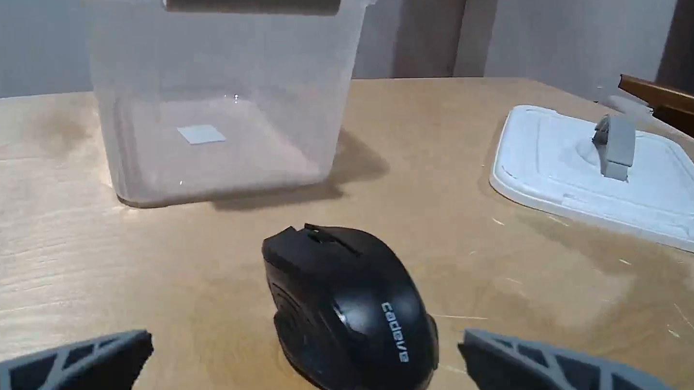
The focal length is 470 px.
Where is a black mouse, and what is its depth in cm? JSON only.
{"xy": [352, 323], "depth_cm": 18.9}
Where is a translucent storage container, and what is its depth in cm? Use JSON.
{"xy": [219, 53], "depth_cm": 27.8}
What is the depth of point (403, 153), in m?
0.445
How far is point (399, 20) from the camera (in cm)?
184.7
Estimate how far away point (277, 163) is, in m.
0.342
